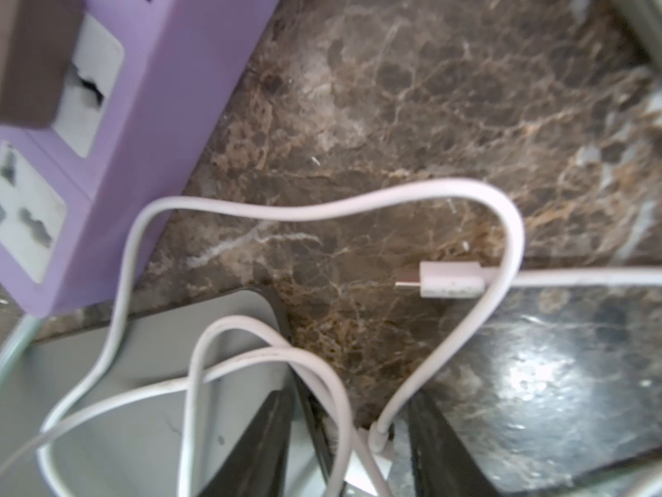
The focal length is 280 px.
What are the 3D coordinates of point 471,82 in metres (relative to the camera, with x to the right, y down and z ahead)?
(0.040, -0.044, 0.077)

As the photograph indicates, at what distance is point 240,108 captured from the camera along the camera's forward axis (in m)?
0.102

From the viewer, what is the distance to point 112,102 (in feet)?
0.262

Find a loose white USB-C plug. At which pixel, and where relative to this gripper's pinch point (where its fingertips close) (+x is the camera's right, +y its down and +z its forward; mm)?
(452, 279), offset (32, -41, -12)

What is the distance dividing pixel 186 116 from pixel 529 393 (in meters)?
0.137

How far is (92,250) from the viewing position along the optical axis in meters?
0.101

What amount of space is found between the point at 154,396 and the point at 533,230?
0.489 ft

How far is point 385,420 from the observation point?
0.099m

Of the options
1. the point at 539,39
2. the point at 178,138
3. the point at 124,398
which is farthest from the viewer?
the point at 124,398

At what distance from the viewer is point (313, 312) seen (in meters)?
0.104

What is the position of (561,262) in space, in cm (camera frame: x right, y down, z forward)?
(6.6, 0.4, 7.6)

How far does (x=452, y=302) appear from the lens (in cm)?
8.8

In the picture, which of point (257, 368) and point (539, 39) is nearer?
point (539, 39)

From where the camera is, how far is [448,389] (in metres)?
0.092

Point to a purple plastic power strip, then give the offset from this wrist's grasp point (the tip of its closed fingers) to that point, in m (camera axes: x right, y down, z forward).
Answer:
[146, 107], offset (-0.058, -0.088, -0.013)

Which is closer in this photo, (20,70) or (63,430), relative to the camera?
(20,70)

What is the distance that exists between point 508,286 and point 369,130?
0.061 meters

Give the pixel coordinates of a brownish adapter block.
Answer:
[9, 65]

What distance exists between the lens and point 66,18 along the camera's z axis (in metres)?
0.076

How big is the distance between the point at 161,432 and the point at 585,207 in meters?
0.168
